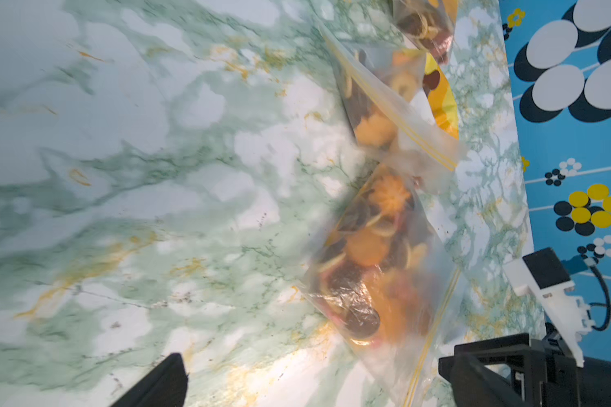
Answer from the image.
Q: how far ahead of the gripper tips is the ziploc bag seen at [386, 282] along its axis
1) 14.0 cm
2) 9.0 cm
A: 1)
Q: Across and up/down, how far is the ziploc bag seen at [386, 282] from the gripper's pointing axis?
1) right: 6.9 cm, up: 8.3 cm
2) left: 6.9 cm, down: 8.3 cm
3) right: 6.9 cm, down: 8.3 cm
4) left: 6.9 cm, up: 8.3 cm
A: 3)
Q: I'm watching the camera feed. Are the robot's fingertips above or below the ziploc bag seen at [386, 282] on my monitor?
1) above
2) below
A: 2)
